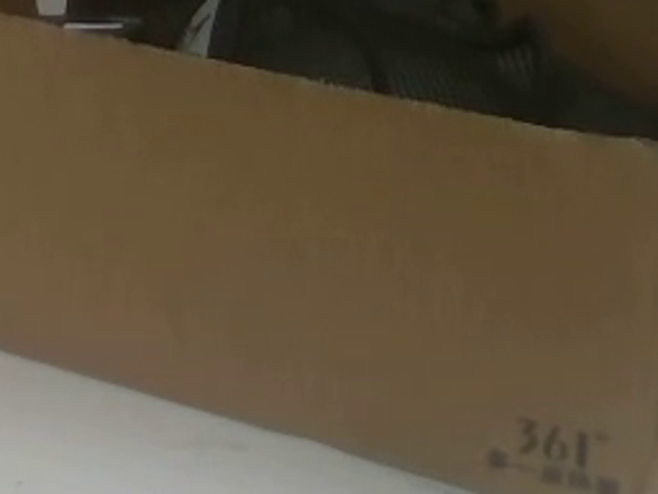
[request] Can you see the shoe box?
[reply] Yep.
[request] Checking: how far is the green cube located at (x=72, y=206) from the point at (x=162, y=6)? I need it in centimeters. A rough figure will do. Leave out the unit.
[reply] Not in view.
